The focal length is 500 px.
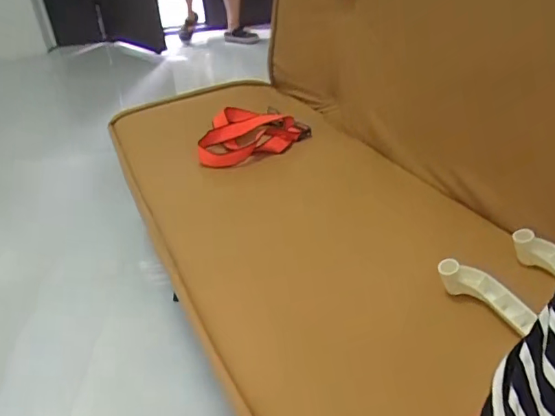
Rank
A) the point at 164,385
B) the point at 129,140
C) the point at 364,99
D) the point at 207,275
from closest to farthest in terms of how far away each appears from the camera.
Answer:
the point at 207,275, the point at 164,385, the point at 129,140, the point at 364,99

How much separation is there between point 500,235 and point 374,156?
27.8 centimetres

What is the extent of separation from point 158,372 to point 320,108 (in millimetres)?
776

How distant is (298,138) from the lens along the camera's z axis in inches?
43.46

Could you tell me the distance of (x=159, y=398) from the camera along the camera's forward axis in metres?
0.974

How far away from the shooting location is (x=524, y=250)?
720mm

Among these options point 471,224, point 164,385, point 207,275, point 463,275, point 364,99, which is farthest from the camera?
point 364,99

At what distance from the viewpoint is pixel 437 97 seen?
1619 mm

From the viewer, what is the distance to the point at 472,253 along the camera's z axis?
868 mm

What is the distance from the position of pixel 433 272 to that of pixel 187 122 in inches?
28.77

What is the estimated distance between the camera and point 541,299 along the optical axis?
0.857 meters

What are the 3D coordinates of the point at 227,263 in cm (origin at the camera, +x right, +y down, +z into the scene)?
(-8.3, 9.1, 81.4)

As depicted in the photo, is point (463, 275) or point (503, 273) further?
point (503, 273)

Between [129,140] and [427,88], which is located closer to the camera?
[129,140]

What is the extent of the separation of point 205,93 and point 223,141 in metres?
0.207

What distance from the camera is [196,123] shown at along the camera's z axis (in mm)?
1304

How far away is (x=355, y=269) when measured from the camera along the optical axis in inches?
34.90

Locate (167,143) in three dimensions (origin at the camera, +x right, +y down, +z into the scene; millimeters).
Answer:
(-305, -179, 1377)

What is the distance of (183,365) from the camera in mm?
976

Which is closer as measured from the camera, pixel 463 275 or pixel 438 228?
pixel 463 275

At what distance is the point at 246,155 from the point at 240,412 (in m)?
0.531

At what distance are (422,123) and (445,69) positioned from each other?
0.175m

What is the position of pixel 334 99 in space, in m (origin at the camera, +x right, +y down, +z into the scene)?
(0.159, -0.307, 1.421)
